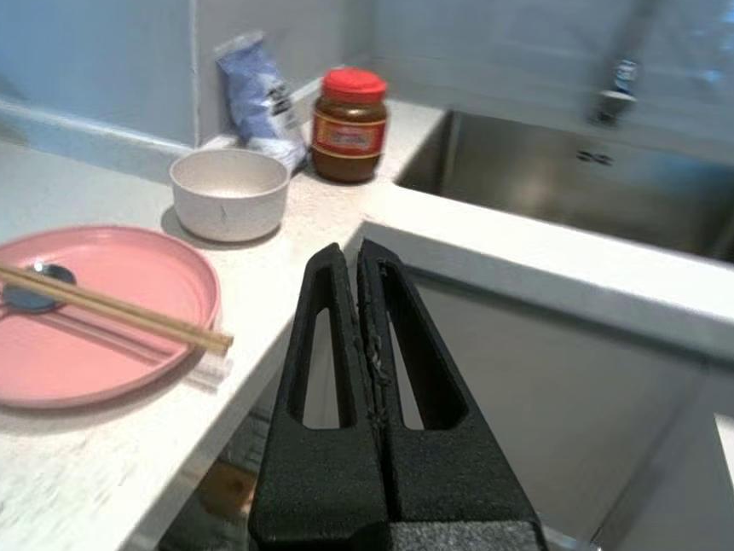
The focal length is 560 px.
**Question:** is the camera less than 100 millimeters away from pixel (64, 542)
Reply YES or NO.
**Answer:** NO

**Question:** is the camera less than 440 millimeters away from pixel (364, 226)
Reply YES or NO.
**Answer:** NO

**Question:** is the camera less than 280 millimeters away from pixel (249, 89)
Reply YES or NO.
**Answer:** NO

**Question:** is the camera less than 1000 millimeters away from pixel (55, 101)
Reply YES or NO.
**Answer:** YES

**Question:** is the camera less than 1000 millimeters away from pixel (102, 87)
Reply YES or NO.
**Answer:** YES

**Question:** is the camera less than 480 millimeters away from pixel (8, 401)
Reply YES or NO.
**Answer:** YES

